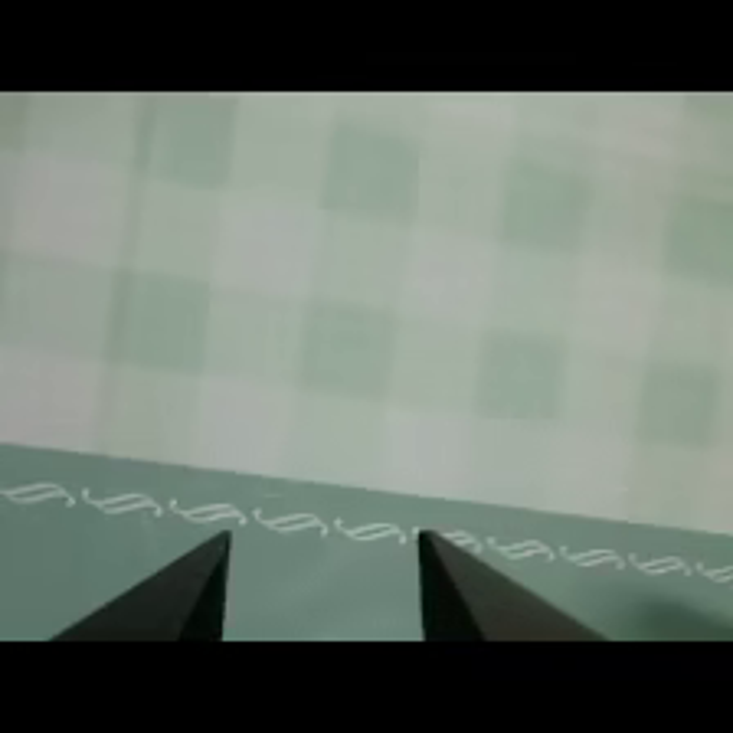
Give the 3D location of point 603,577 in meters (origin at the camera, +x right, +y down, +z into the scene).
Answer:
(0.139, 0.083, 0.367)

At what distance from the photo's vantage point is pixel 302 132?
331 millimetres

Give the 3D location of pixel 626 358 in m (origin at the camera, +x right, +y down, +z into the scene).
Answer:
(0.150, -0.024, 0.364)

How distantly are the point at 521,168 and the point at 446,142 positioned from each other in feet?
0.125

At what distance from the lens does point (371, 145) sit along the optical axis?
0.337m

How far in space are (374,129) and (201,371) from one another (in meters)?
0.134

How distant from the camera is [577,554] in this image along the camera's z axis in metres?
0.363

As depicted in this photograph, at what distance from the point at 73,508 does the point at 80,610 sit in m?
0.044

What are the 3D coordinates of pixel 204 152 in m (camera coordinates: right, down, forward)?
(-0.049, -0.110, 0.323)

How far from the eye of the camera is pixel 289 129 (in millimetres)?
330

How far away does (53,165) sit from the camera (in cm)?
31.1

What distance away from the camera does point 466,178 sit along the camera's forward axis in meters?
0.346

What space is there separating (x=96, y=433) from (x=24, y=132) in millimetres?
127

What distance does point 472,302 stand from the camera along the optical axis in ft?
1.143

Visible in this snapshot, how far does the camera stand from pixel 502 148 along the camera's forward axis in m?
0.348

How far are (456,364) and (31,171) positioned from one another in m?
0.202

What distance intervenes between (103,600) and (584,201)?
0.936 ft

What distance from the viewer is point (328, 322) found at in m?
0.336
